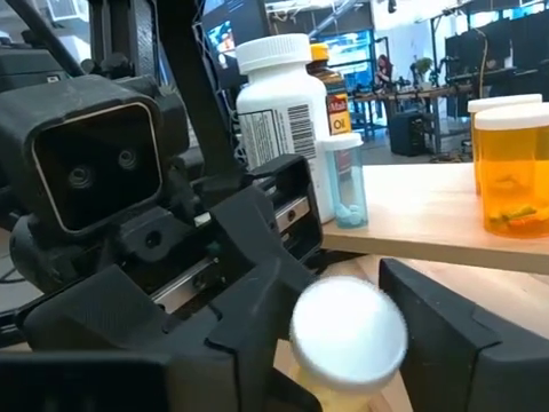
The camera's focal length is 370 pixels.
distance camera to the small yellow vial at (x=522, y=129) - 182 mm
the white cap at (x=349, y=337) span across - 27 mm
